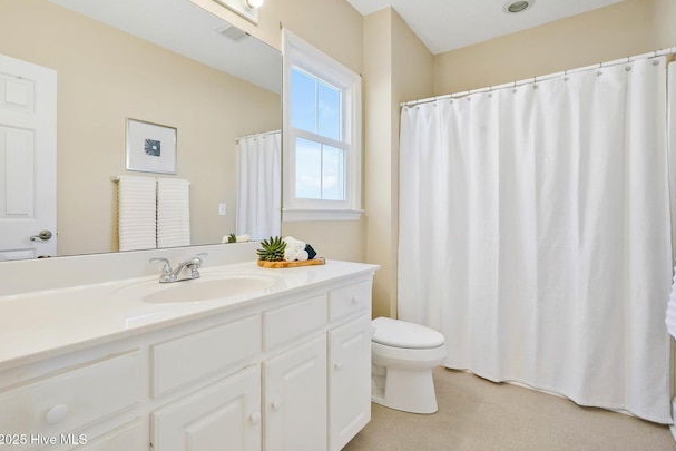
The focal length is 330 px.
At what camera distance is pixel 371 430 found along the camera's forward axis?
164 cm

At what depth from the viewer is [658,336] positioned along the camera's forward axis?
1.66 metres

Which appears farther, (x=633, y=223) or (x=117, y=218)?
(x=633, y=223)

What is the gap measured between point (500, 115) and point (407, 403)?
1839 millimetres

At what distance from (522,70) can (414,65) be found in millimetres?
835

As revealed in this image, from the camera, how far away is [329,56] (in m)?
2.05

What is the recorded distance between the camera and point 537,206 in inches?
77.6

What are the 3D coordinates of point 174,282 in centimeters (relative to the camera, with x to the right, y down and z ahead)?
(-60, 21, 120)

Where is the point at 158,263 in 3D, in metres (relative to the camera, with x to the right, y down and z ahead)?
(-0.68, 0.14, 1.25)

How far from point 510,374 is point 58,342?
2310 millimetres

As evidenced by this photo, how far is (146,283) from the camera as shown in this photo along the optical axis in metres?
1.16

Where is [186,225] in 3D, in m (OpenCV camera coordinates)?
(-0.63, 0.00, 1.37)

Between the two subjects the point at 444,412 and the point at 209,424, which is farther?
the point at 444,412

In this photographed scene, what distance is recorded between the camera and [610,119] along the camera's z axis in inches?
69.1

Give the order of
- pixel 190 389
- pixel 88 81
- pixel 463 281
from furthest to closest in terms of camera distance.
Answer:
1. pixel 463 281
2. pixel 88 81
3. pixel 190 389

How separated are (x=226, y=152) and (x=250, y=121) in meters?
0.22

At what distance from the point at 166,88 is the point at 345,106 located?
1285 mm

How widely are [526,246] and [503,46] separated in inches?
65.9

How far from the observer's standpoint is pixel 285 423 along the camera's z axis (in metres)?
1.10

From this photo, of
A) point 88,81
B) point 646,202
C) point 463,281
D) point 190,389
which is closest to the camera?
point 190,389

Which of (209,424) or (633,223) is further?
(633,223)

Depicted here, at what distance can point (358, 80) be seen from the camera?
230 cm

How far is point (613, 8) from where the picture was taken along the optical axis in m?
2.18
